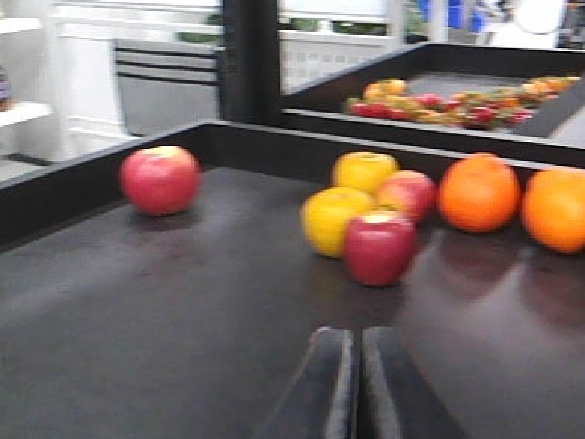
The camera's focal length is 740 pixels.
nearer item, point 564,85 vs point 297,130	point 297,130
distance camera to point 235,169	1169 mm
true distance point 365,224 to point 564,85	956 mm
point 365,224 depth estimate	755 mm
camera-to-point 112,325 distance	730 mm
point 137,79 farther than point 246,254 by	1400 mm
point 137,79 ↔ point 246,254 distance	1528 mm
